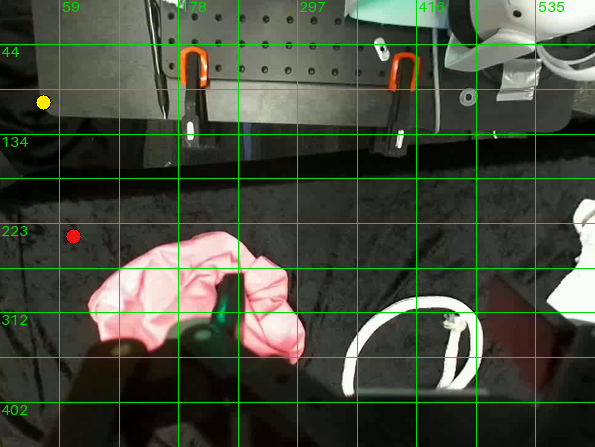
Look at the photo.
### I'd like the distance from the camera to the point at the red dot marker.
55.4 cm

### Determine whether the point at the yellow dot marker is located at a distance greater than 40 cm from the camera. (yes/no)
yes

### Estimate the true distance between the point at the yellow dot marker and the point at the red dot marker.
16.0 cm

